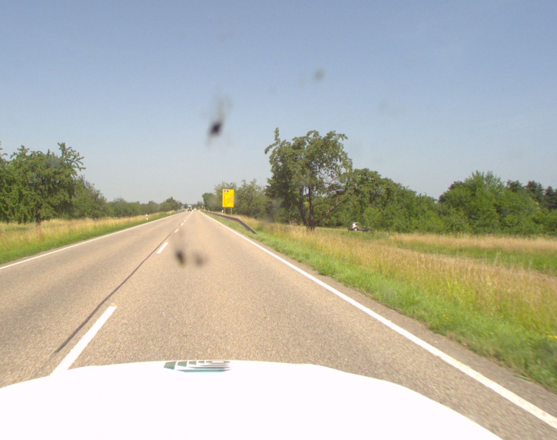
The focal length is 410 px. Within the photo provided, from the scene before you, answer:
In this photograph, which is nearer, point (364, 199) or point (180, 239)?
point (180, 239)

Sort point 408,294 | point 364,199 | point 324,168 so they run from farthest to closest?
point 324,168, point 364,199, point 408,294

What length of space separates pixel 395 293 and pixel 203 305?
298 cm

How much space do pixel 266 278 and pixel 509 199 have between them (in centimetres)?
8288

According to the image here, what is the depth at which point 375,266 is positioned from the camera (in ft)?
39.7

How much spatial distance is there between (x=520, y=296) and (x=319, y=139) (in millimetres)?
19301

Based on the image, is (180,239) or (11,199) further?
(11,199)

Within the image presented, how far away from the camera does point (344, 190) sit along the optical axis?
31.7 metres

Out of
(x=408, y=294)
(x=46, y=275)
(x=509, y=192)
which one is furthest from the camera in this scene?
(x=509, y=192)

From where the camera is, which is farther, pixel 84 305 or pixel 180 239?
pixel 180 239

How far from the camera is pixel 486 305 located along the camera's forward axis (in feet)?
26.3

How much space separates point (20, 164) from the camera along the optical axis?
148ft

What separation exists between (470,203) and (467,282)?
3125 inches

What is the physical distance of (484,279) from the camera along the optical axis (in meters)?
8.93

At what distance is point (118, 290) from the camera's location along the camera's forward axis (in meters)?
7.08

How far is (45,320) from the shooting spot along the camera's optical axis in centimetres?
505

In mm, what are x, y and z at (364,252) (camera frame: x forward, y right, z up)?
(13073, 2409, -955)

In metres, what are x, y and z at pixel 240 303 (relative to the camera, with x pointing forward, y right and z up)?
(6.42, -0.66, -1.30)

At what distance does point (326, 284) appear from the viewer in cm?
830

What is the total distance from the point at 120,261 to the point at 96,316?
6.09 m

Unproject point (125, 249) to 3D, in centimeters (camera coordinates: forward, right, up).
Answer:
(1434, -573, -111)

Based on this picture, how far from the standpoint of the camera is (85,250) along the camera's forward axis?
13798 millimetres

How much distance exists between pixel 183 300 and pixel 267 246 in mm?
9596
